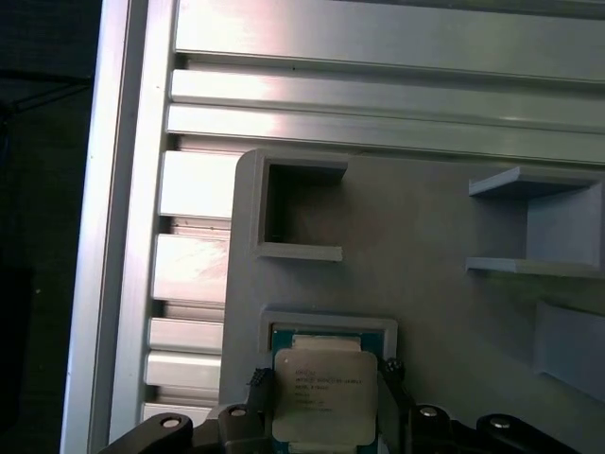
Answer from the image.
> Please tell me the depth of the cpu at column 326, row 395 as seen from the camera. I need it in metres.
About 0.150 metres.
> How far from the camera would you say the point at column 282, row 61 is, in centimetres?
18.1 centimetres or so.
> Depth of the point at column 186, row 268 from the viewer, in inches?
Its depth is about 7.0 inches.
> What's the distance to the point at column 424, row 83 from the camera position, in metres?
Somewhere near 0.181 metres.
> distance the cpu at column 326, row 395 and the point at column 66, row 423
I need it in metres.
Around 0.126 metres, point to point.
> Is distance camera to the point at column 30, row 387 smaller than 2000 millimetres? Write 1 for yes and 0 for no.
1
